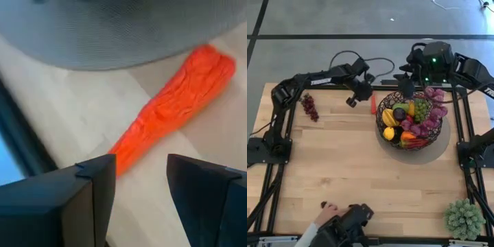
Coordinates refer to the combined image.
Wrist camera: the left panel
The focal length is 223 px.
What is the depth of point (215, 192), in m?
0.068
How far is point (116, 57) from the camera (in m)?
0.173
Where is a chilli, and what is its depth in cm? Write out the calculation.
Position in the image: (176, 109)
Edge pixels: (153, 98), (183, 125)
Size in the image = √((183 − 153)² + (125 − 98)²) = 40 px
Physical size ≈ 2.8 cm
Distance from the camera = focal length × physical size / size in the image = 223 × 2.8 / 40 = 15.6 cm
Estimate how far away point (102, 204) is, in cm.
7.4
